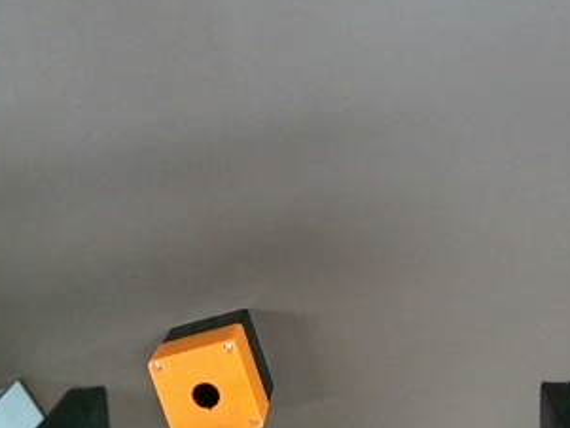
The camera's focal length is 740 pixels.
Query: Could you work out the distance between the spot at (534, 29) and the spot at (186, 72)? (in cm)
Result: Around 28 centimeters.
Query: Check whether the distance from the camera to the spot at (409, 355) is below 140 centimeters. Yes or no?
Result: Yes
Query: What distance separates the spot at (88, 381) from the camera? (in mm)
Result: Roughly 685 millimeters from the viewpoint.
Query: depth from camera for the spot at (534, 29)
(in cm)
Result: Looks like 55 centimeters.
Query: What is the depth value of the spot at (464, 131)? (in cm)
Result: Somewhere near 58 centimeters.
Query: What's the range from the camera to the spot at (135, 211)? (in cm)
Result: Around 64 centimeters.
